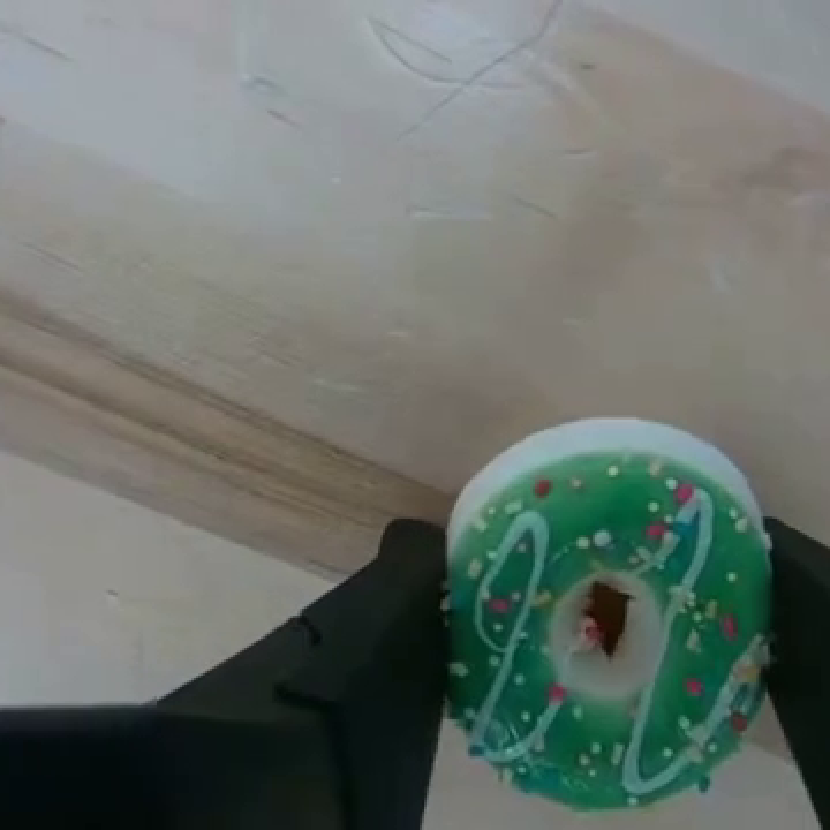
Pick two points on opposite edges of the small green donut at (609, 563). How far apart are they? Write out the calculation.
True size ≈ 3.8 cm
Edge pixels: (448, 614), (768, 614)
Size in pixels = 768 - 448 = 320 px
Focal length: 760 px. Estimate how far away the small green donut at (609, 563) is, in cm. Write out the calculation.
Depth = focal length * true size / size in pixels = 760 * 3.8 / 320 = 9.0 cm
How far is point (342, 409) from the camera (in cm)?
9.9
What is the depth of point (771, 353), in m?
0.099
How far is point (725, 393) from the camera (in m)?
0.100
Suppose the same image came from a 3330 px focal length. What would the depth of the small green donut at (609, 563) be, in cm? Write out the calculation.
Depth = focal length * true size / size in pixels = 3330 * 3.8 / 320 = 39.5 cm
